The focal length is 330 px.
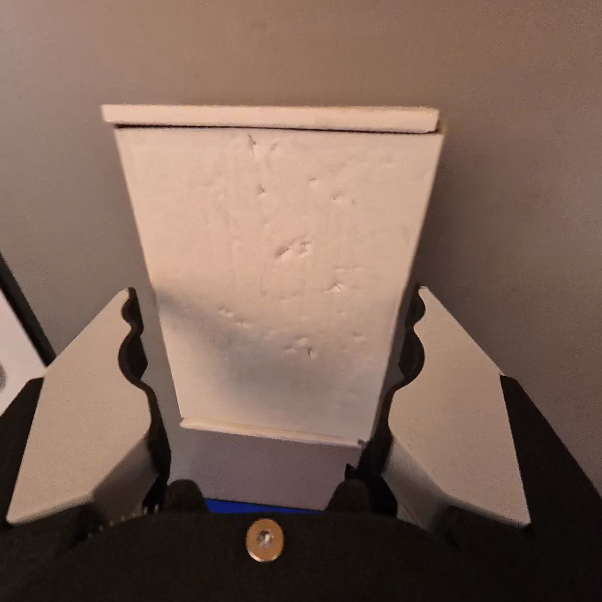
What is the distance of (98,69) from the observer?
144 mm

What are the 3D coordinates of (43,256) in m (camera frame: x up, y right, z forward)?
(0.028, -0.164, 0.196)

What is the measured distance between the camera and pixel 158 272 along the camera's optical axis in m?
0.13

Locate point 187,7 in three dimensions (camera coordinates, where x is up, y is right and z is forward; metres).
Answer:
(0.117, -0.046, 0.132)

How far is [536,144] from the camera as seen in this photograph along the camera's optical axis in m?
0.15

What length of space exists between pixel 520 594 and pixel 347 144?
0.355ft

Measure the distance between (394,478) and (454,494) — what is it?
0.01 metres

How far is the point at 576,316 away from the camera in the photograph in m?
0.19

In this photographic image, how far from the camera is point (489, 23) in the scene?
13.0 centimetres

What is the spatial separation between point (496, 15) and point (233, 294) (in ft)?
0.46

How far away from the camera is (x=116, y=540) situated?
0.153 feet

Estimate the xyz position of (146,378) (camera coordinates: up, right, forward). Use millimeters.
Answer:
(-61, -122, 244)

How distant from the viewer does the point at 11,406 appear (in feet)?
0.23

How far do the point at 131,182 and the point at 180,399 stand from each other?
0.364 feet

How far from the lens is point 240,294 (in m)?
0.14

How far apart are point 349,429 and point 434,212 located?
0.379ft

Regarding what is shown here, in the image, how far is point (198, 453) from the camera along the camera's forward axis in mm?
286

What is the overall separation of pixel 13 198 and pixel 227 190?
155 mm
